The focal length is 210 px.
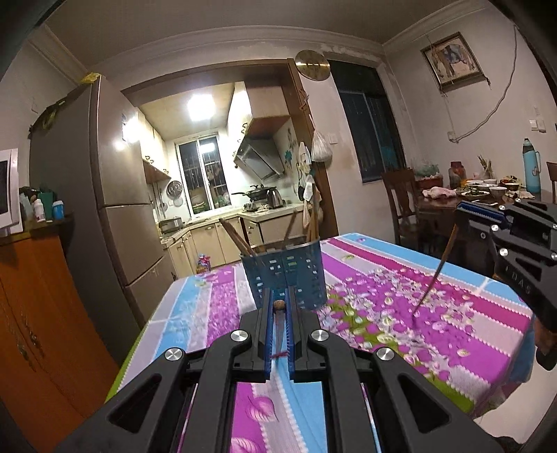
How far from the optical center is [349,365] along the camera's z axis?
6.1 cm

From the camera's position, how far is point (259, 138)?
2.374m

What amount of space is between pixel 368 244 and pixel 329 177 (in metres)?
1.076

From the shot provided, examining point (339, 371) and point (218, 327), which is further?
point (218, 327)

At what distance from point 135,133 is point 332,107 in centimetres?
157.7

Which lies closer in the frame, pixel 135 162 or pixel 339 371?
pixel 339 371

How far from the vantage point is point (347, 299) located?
1.370 feet

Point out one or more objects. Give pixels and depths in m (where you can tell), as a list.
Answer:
- blue perforated utensil holder (289, 275): 0.389 m
- tall fridge (115, 209): 0.756 m
- orange cabinet (42, 314)
- wooden chopstick (279, 305)

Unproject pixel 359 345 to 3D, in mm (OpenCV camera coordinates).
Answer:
(126, 167, 283)

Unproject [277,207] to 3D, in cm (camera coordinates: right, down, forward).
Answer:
(0.0, -31.9, 226.6)

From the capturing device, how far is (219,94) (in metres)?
2.172

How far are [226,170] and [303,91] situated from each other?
2.374 meters

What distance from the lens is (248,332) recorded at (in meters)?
0.080

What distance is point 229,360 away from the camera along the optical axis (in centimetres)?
6.5

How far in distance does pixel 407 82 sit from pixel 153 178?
3.656 meters

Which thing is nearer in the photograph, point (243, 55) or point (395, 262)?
point (395, 262)

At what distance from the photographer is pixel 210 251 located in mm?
3172

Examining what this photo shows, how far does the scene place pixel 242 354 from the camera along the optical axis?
73 mm
